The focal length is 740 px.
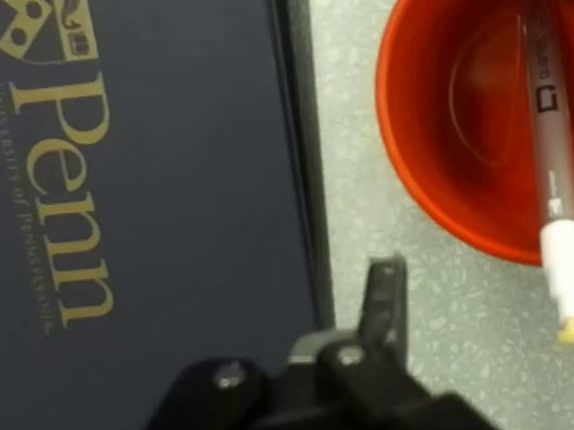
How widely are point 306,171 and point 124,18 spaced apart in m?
0.08

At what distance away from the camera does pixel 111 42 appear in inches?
10.47

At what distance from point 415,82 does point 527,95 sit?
5.7 centimetres

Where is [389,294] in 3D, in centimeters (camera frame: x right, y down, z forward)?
(2.0, 1.5, 14.3)

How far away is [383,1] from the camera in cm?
26.2

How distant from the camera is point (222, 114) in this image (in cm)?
26.3

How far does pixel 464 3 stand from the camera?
0.22m

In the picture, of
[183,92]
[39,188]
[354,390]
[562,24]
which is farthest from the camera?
[39,188]

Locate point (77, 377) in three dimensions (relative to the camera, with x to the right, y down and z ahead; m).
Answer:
(-0.077, 0.061, 0.300)

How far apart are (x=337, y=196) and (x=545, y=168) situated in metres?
0.10

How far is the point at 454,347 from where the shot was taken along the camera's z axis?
0.885ft

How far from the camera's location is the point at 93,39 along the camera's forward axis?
267 millimetres

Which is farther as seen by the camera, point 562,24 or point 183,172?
point 183,172

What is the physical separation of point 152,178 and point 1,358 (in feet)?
0.31

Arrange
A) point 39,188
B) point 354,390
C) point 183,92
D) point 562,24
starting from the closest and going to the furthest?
point 354,390 < point 562,24 < point 183,92 < point 39,188

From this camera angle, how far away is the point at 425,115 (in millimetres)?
226

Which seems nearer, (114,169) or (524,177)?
(524,177)

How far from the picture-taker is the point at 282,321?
10.84 inches

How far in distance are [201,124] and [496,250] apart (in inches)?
4.97

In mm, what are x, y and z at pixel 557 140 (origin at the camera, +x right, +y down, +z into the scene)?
(70, -20, 186)

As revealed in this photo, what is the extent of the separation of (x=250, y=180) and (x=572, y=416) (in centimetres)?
14.6

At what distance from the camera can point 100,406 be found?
0.30m

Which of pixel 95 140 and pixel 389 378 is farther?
pixel 95 140
